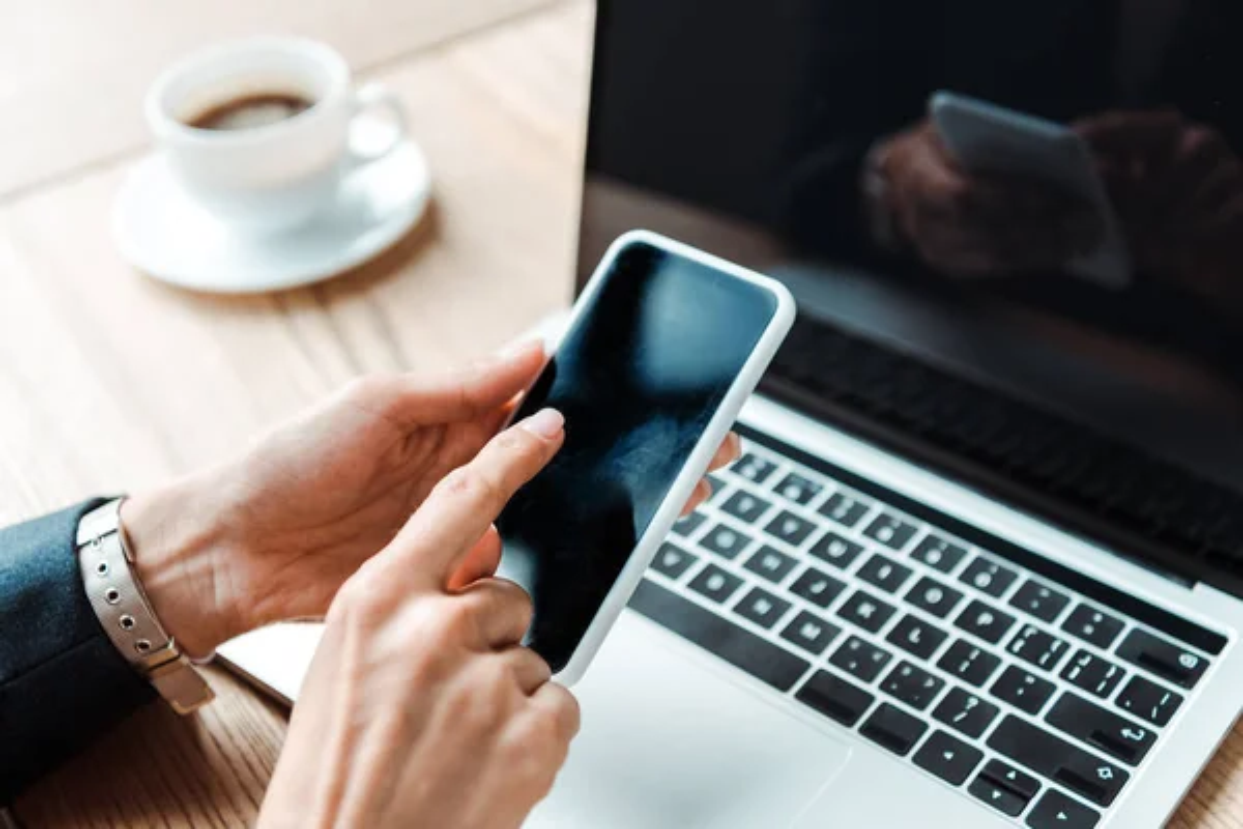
**Question:** If I'm looking through this camera, how far away is the white saucer?
**Answer:** roughly 87.3cm

**Question:** Give me the range from the camera to the white smartphone frame at (701, 446).
**Answer:** roughly 66.4cm

**Question:** Report the point-to-point distance between the white coffee cup at (272, 150) and the white smartphone frame at (701, 446).
**Answer:** roughly 26.9cm

**Question:** Estimate the camera's range to the smartphone at (630, 430).
**Answer:** roughly 68.1cm

**Question:** For my depth test, please say which of the wristwatch and the white coffee cup is the farther object.
**Answer:** the white coffee cup

**Question:** If you measured straight from the white saucer at (266, 260) to the wristwatch at (133, 612) with a ruler, what would you get?
**Answer:** roughly 22.9cm

**Question:** In three-dimensional space, how far apart are point (1136, 177) and the smartphone at (630, 430)?
**Answer:** roughly 18.8cm

**Question:** Depth to point (1136, 177), please.
**Answer:** roughly 68.3cm

